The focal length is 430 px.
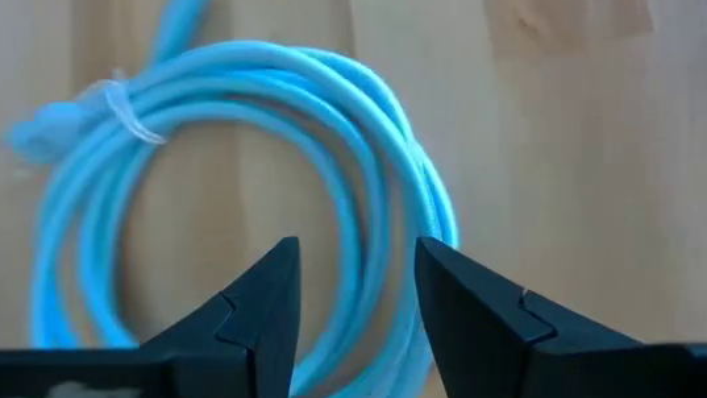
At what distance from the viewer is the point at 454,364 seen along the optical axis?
0.298 ft

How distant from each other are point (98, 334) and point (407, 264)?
0.396 feet

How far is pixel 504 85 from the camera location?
132mm

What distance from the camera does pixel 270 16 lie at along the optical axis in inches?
6.00

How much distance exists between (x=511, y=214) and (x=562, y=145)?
0.081 ft

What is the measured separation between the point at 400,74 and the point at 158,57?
0.091m

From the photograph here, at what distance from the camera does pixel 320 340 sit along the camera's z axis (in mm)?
132

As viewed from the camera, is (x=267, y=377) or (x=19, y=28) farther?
(x=19, y=28)

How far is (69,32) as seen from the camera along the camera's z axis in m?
0.175

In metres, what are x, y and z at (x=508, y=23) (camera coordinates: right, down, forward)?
(0.048, -0.054, 0.133)

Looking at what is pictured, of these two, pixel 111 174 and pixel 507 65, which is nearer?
pixel 507 65

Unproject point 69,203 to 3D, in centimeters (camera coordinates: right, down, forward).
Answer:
(-10.8, 0.2, 15.5)

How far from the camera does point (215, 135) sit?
154mm

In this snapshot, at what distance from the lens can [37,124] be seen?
0.161m

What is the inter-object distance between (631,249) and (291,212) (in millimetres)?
101

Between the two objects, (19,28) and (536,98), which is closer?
(536,98)

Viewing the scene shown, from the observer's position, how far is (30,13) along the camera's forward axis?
180mm

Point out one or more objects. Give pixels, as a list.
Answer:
- light-blue HDMI cable coil (237, 203)
- bundled strands (361, 203)
